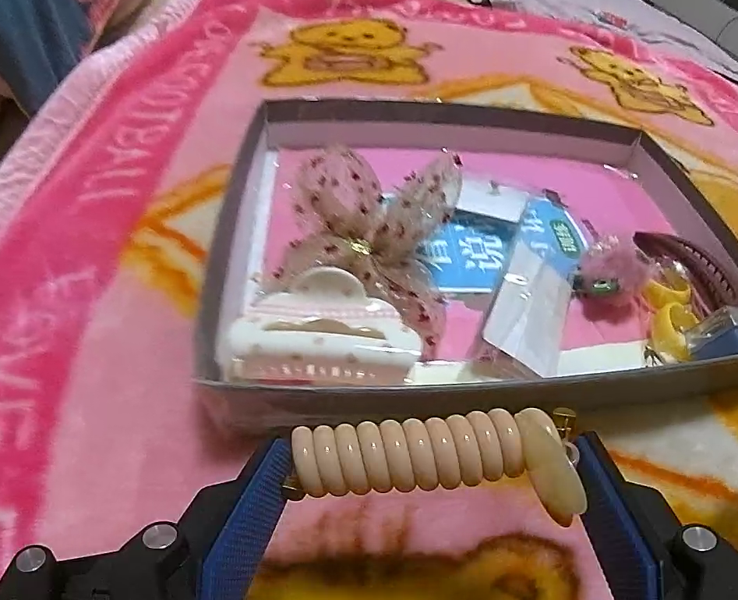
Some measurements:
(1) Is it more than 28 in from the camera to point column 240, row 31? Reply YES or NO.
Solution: NO
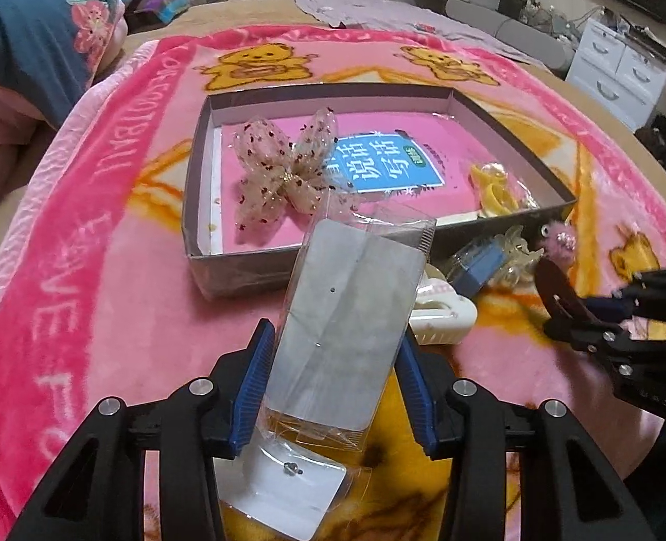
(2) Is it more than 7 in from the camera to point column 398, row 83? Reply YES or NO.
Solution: YES
